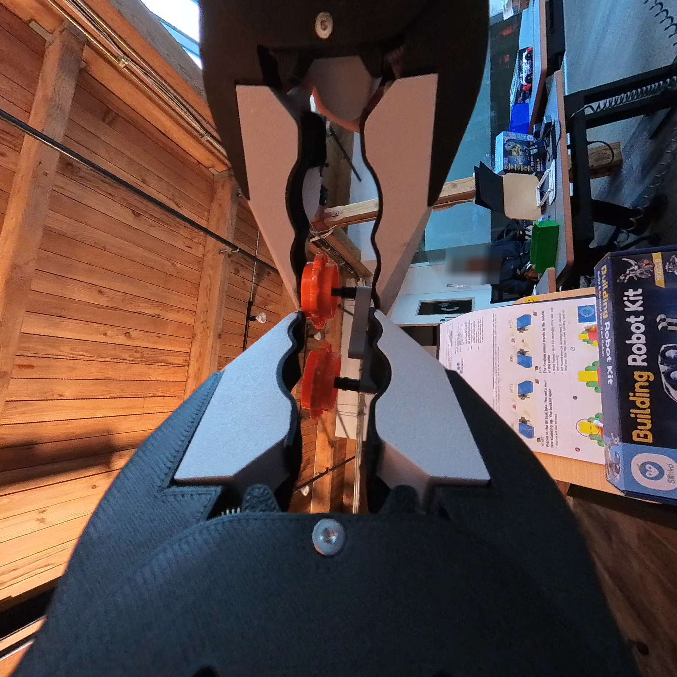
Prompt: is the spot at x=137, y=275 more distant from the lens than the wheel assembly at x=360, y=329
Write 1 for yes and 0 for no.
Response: 1

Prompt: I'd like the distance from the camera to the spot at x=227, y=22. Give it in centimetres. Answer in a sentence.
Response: The distance between the lens and the spot at x=227, y=22 is 9.5 cm.

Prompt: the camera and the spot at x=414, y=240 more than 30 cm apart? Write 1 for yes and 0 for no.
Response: 0

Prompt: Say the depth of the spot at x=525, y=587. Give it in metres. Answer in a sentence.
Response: The distance from the camera to the spot at x=525, y=587 is 0.044 m.

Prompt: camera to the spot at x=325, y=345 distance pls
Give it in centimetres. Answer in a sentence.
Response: The z-distance from the camera to the spot at x=325, y=345 is 14.5 cm.

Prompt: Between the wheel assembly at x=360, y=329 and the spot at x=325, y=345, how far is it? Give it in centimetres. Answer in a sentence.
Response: distance from the spot at x=325, y=345 to the wheel assembly at x=360, y=329 is roughly 2.0 cm

